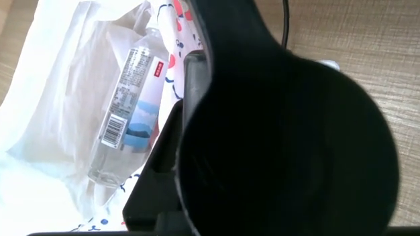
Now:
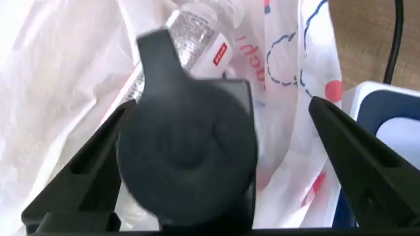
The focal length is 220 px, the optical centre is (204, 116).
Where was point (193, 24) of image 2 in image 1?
[133, 56]
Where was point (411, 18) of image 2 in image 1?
out of view
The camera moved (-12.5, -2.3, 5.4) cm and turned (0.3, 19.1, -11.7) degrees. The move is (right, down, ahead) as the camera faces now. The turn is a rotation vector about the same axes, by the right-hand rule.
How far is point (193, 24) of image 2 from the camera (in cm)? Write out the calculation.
Match in image 1: (133, 56)
Lens distortion: small
With the camera's turn undone = (133, 56) rotated by (-0.3, -19.1, 11.7) degrees = (57, 23)
Parallax in x = 57 − 193 = -136 px
Pixels from centre = 57 − 204 = -147 px
Depth = (focal length × move right − pixels from centre × move ahead) / parallax = (220 × (-12.5) − (-147) × 5.4) / (-136) = (-2750 − (-793.8)) / (-136) = -1956.2 / (-136) = 14.4 cm
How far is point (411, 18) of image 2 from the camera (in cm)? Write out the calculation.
Match in image 1: out of view, so can't triangulate
Depth ≈ 17.6 cm
